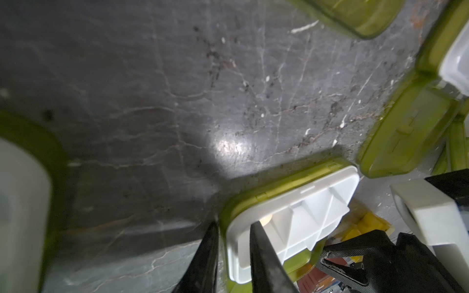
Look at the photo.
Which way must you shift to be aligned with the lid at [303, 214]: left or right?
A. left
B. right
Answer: B. right
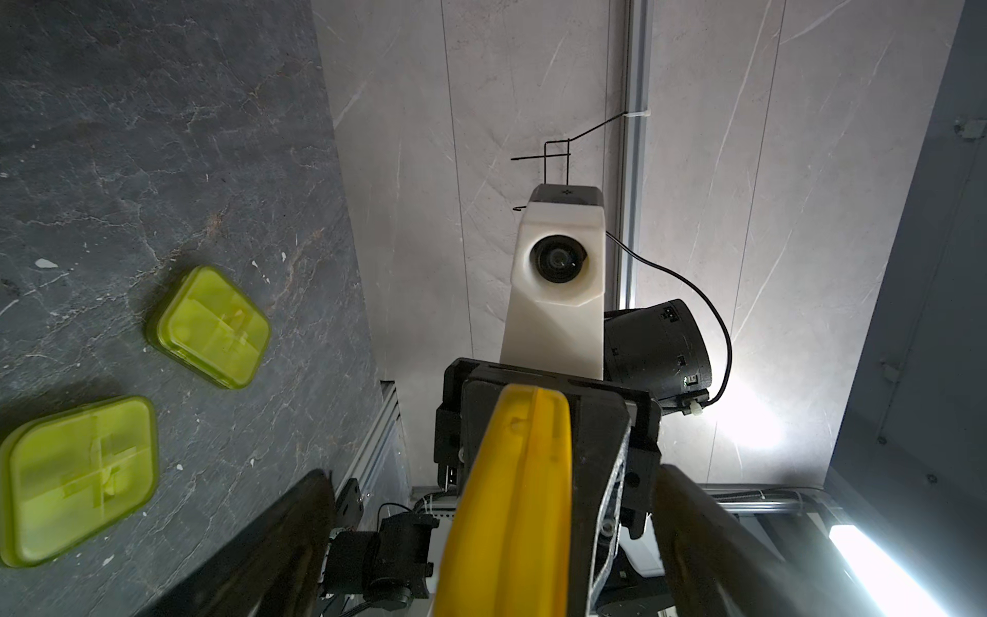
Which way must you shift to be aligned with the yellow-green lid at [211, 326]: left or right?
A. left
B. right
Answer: A. left
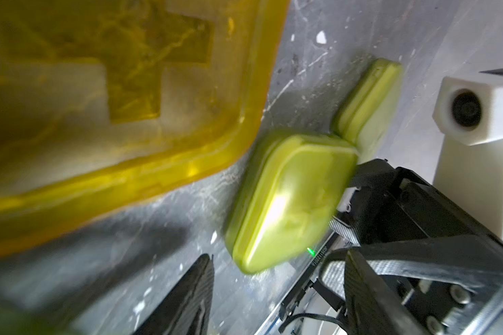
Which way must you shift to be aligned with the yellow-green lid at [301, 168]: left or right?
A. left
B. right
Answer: B. right
